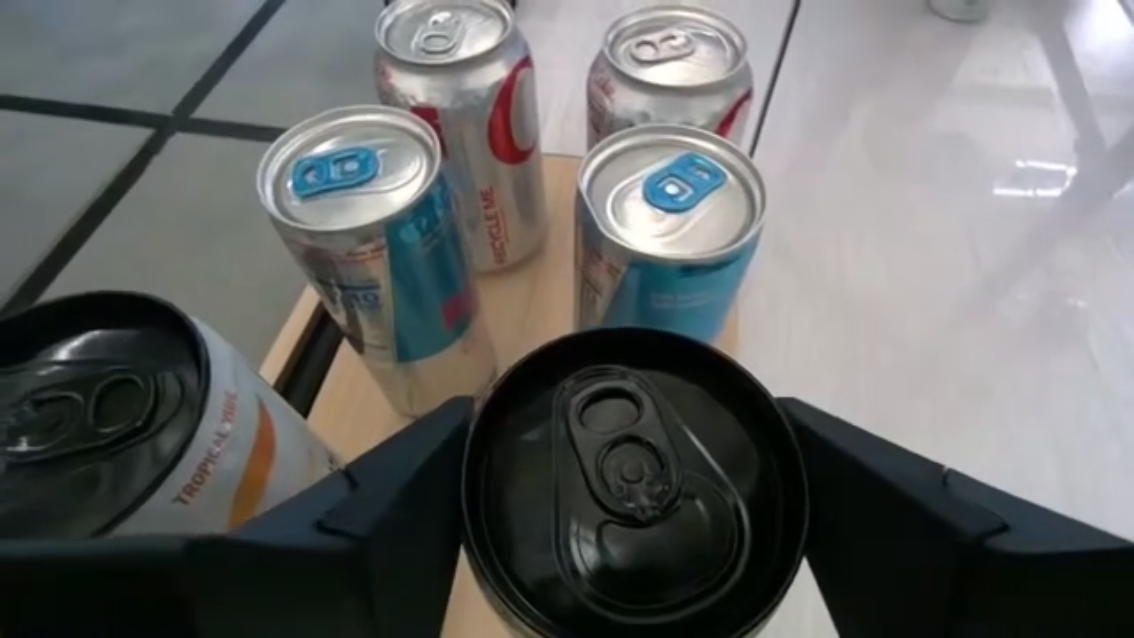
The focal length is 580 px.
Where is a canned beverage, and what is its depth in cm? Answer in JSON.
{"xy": [357, 197], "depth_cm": 16.3}
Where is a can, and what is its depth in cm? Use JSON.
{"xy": [670, 71], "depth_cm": 20.8}
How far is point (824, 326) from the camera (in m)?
0.348
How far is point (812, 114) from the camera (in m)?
0.463
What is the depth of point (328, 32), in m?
1.904
